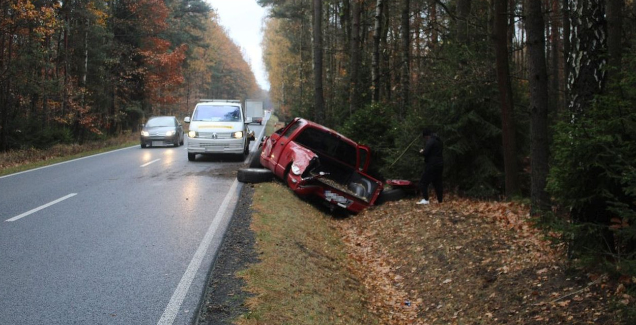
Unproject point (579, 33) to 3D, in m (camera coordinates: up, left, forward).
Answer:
(1.57, -3.18, 6.32)

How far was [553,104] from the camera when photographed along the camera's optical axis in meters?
19.2

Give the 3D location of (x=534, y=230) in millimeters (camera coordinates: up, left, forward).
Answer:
(-1092, -3453, 8273)

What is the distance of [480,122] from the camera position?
12.2m

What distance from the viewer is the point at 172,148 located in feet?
86.6

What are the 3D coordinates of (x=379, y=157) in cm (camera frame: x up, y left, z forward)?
(15, -191, 1603)

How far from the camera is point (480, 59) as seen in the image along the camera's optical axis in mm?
12086

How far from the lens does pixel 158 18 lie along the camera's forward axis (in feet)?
124

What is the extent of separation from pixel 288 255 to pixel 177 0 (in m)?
45.8

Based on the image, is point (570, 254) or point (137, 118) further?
point (137, 118)

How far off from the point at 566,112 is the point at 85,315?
5.47m

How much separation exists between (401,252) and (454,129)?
4.07 metres

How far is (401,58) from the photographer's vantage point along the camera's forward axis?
19203mm

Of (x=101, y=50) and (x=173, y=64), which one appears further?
(x=173, y=64)

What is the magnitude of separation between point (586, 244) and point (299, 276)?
342 cm

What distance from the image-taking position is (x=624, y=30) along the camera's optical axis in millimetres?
15516

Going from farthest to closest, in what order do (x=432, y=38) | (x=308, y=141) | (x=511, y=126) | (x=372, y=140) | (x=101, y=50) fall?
1. (x=101, y=50)
2. (x=432, y=38)
3. (x=372, y=140)
4. (x=308, y=141)
5. (x=511, y=126)

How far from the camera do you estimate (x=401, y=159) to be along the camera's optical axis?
13508 mm

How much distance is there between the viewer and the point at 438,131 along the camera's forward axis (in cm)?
1259

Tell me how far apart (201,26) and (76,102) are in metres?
26.2

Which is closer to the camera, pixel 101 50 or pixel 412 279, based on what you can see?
pixel 412 279

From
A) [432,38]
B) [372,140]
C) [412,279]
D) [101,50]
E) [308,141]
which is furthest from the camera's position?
[101,50]

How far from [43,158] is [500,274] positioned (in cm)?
1959
